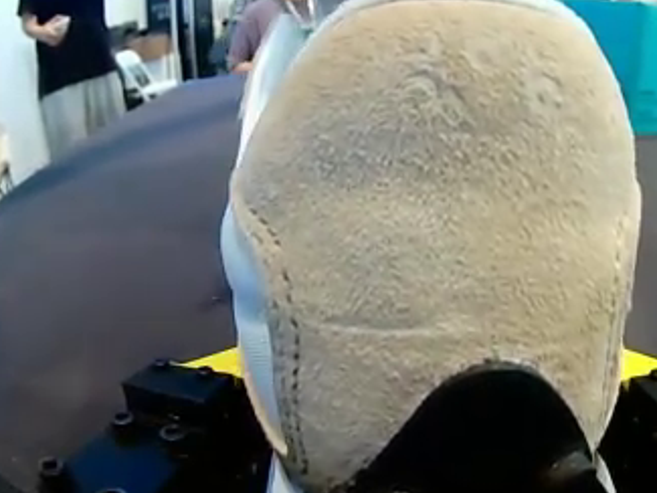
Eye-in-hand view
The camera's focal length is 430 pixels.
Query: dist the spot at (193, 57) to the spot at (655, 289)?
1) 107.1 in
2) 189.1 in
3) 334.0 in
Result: 2)
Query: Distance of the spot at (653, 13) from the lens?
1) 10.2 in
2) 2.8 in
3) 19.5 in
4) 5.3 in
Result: 1)
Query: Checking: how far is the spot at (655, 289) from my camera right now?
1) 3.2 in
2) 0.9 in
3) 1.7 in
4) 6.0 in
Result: 4)
